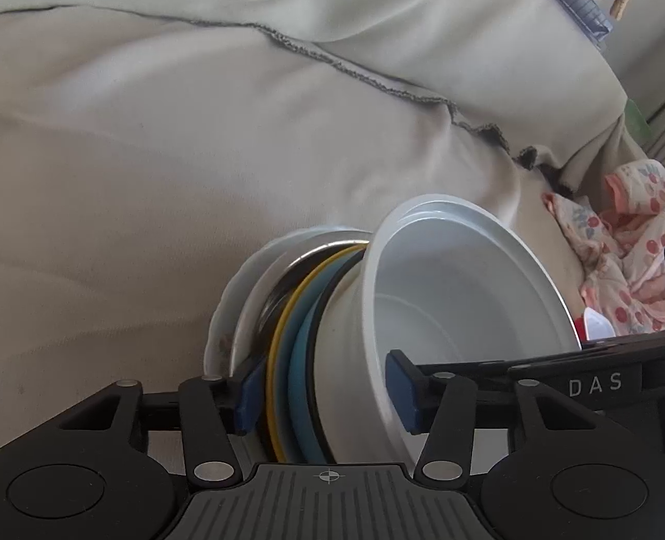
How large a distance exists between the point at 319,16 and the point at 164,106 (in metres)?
0.248

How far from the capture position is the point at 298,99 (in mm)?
347

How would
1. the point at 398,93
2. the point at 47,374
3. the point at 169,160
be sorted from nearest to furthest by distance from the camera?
the point at 47,374, the point at 169,160, the point at 398,93

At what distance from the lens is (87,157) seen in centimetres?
20.8

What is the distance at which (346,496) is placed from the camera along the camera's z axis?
0.186 feet

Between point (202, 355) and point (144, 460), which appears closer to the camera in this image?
point (144, 460)

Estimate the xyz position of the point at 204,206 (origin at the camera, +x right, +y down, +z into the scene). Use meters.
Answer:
(-0.083, -0.042, 0.241)

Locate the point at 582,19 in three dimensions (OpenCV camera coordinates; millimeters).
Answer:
(403, -400, 424)

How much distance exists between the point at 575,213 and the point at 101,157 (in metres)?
0.684

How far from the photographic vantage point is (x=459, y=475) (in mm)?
61

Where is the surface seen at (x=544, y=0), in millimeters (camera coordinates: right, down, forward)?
(315, -398, 404)

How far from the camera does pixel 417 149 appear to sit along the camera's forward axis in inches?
16.27

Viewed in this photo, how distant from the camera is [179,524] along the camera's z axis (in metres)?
0.047

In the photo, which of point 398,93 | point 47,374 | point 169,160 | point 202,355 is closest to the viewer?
point 47,374

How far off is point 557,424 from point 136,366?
0.606 ft

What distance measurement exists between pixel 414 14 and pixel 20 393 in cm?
53.7

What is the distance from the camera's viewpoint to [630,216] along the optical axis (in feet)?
1.825

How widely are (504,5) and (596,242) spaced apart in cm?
40.4

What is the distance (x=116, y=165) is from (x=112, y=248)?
0.061 metres

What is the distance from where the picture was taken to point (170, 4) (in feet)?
1.035

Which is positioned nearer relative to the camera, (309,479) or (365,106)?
(309,479)

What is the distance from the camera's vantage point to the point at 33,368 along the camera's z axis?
14.6cm

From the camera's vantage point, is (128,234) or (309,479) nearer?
(309,479)
